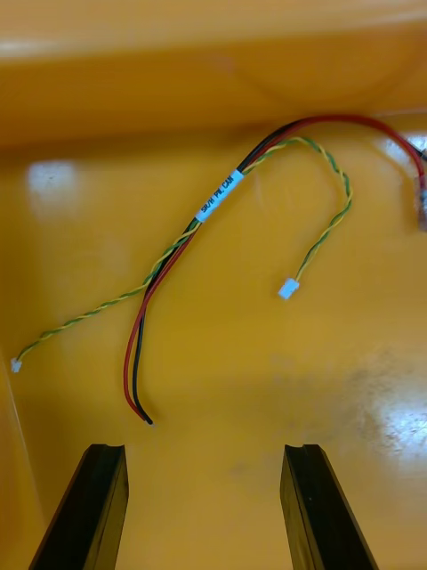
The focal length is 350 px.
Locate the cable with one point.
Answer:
(219, 197)

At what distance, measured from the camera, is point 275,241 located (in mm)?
144

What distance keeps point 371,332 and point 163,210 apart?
0.104m

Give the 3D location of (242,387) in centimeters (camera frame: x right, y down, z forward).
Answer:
(1.7, 4.7, 16.1)

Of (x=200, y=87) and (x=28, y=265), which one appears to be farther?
(x=28, y=265)

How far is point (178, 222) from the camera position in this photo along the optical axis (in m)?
0.144

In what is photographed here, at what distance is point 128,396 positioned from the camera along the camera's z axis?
0.530 feet

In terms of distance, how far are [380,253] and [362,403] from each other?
0.070m

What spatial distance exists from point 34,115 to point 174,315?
8.9cm

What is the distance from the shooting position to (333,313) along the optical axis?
0.151 meters

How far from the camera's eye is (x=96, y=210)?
0.469ft

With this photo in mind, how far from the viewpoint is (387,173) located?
13.7 cm

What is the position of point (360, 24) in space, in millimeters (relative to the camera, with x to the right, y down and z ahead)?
(32, -53, 71)

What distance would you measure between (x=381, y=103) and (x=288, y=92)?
42 millimetres

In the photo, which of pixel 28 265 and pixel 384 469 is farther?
pixel 384 469

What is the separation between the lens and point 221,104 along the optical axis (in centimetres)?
11.1

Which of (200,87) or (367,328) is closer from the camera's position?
(200,87)

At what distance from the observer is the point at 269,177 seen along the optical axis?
0.139 m
